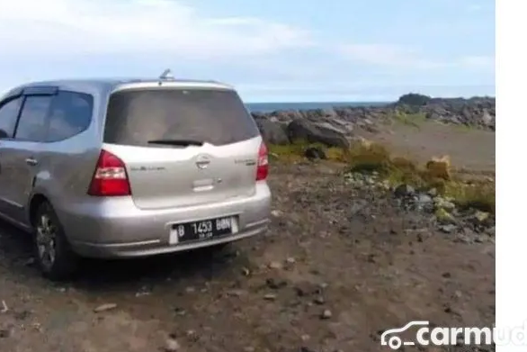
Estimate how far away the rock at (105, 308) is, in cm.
410.2
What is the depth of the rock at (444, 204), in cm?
642.2
